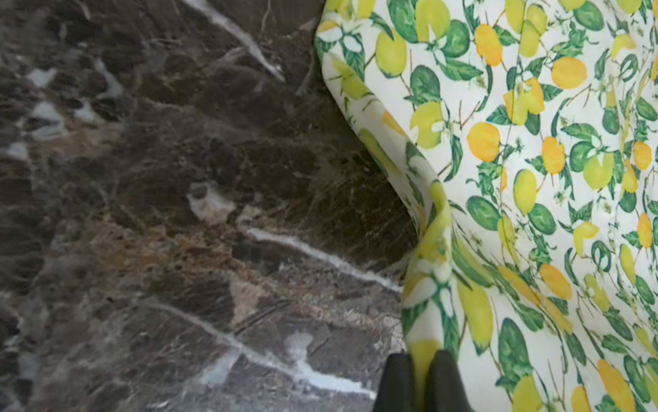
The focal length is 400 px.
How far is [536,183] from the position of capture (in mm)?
218

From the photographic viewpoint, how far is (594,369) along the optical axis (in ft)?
0.580

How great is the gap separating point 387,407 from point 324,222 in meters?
0.105

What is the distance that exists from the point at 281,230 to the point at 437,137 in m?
0.083

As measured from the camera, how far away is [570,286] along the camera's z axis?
0.216 meters

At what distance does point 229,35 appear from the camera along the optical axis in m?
0.168

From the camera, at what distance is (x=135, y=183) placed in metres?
0.158

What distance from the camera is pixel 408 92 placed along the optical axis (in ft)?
0.608

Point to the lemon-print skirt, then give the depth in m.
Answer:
(561, 136), 0.225 m

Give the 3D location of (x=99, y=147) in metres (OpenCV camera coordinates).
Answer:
(-0.075, -0.020, 0.155)

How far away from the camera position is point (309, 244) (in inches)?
7.03

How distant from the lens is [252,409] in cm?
17.2

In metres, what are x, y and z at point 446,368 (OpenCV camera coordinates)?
(0.025, 0.032, 0.087)

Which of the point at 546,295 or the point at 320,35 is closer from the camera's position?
the point at 320,35

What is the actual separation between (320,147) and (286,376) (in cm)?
8.7

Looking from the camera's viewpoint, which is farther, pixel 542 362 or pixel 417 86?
pixel 417 86

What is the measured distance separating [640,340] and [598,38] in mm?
183

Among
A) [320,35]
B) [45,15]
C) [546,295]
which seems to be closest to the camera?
[45,15]
